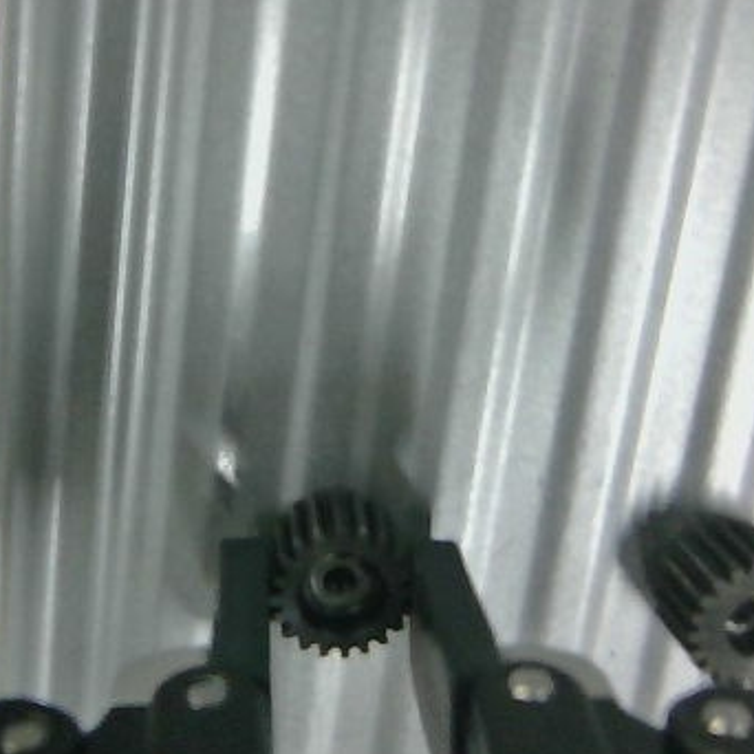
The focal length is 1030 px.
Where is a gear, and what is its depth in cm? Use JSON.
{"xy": [338, 561], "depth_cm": 14.7}
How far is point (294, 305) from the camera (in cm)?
15.0
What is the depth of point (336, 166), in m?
0.145
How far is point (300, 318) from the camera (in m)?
0.150
